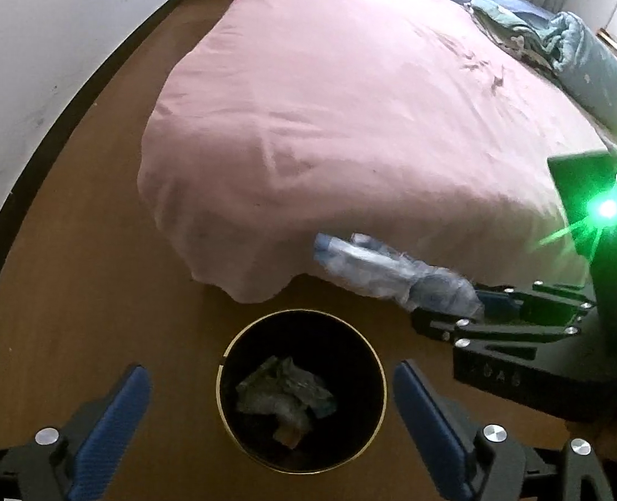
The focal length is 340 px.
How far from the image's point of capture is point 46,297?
0.626 metres

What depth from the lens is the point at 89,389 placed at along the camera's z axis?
0.555 m

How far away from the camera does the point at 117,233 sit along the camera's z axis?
75.7 cm

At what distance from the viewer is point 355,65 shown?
620mm

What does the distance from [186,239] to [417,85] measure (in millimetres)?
568

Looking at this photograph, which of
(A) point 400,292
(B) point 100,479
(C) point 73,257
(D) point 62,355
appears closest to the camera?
(B) point 100,479

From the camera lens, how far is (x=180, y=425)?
0.570 meters

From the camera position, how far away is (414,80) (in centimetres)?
66.5

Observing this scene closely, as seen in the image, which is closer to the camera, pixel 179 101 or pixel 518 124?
pixel 179 101

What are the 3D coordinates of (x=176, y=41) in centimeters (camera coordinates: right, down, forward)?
(-60.4, -104.5, 135.7)

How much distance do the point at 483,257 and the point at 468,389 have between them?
390mm

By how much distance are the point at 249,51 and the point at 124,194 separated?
1.723 ft

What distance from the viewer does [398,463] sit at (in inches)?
24.30

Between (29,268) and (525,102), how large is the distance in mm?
1526

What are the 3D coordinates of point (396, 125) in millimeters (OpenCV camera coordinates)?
(147, -206, 524)

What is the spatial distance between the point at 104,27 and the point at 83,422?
1463 mm

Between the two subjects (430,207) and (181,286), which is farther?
(181,286)

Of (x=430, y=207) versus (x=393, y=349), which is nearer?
(x=430, y=207)

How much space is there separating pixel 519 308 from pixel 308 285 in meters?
0.607

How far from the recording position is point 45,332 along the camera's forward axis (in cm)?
58.6

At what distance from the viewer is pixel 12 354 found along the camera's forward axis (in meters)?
0.532

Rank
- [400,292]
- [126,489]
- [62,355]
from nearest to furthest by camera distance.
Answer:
[400,292], [126,489], [62,355]

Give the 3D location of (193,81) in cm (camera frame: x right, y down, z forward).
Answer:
(-16.8, -26.5, 45.9)
